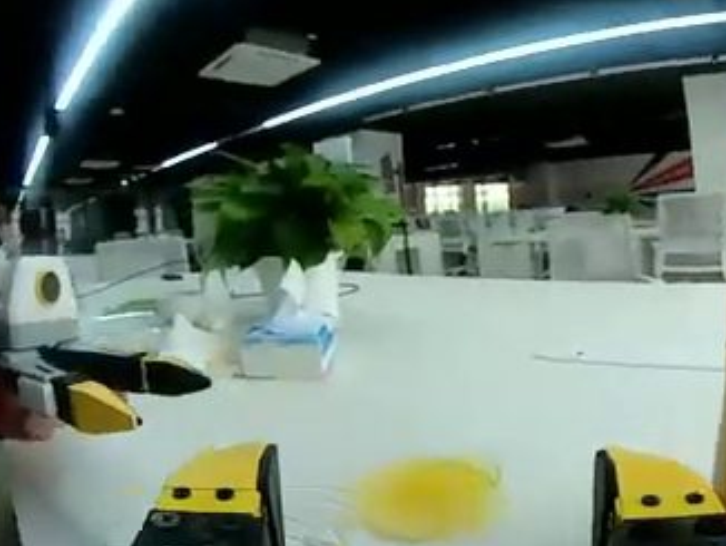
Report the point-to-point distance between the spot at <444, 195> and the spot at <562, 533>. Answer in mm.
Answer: 5553 mm
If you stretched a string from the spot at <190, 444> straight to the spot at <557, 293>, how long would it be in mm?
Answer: 800 mm
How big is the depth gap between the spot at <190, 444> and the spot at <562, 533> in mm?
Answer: 157 mm
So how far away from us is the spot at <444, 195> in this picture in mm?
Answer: 5594 mm
